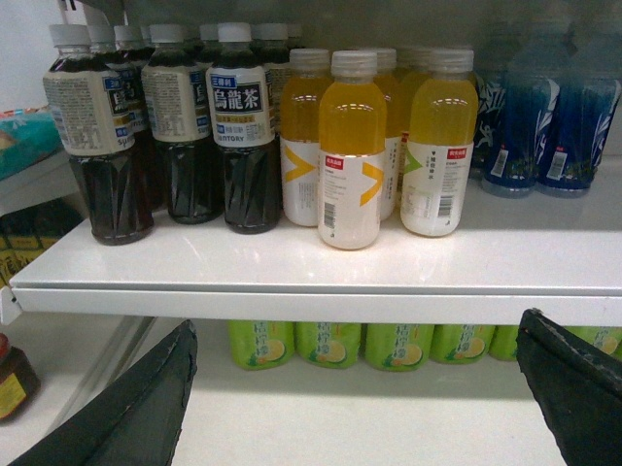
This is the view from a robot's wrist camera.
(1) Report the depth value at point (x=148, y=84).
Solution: 383 mm
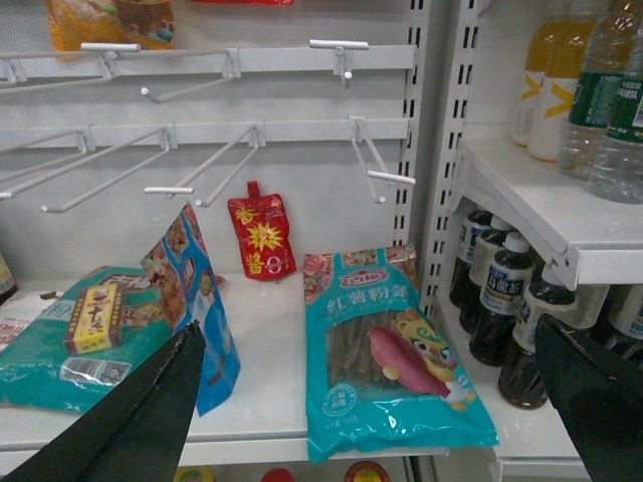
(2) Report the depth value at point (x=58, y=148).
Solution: 612 mm
